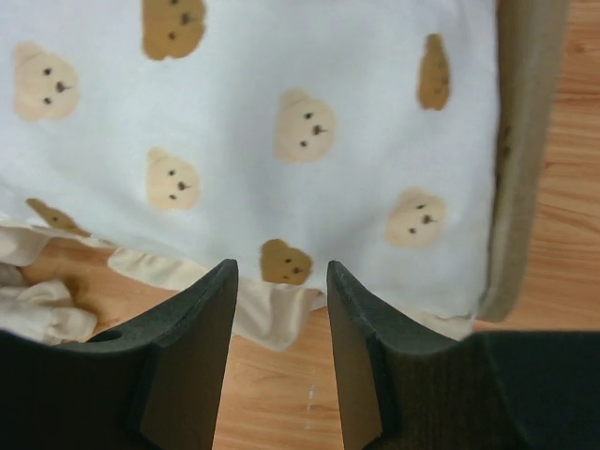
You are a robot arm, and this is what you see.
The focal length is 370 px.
How far away from the viewer does point 52,189 sit in centimeters? Roughly is fine. Number only. 20
Could you tell me how far apart point 52,189 and point 156,147 really are in centimeters? Roughly is fine. Number only. 7
In this picture, how far from the camera is point 506,198 in centimeters? Roughly is fine. Number only. 21
From the camera's viewpoint, is point 367,382 closer in than point 156,147? yes
Quick one: depth of point 68,37 in centimeters? Roughly is fine. Number only. 18
Range to point 222,155 in centimeters? Roughly is fine. Number only. 19
